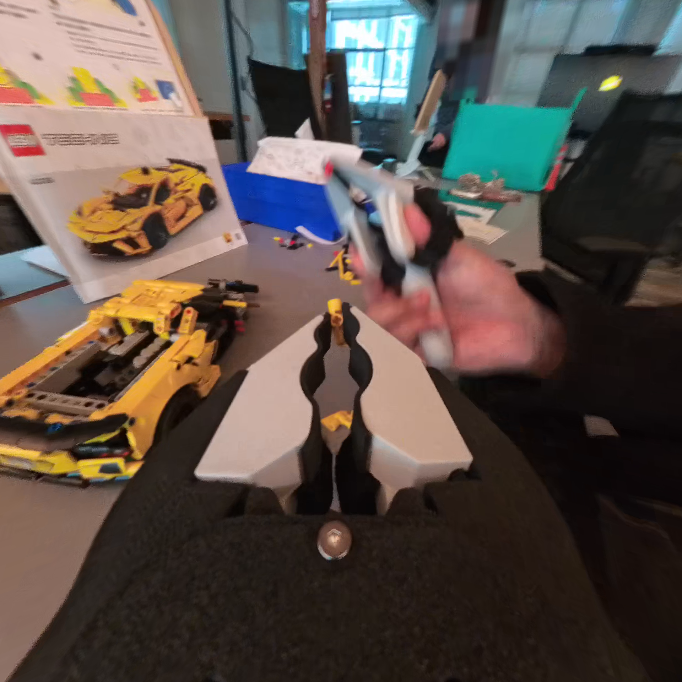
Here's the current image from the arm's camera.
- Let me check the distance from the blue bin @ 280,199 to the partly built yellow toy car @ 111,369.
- 46.0 centimeters.
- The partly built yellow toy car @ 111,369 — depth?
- 21.7 centimeters.
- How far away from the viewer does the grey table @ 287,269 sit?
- 46.2 centimeters.
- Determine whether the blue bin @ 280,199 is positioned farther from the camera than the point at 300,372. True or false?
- True.
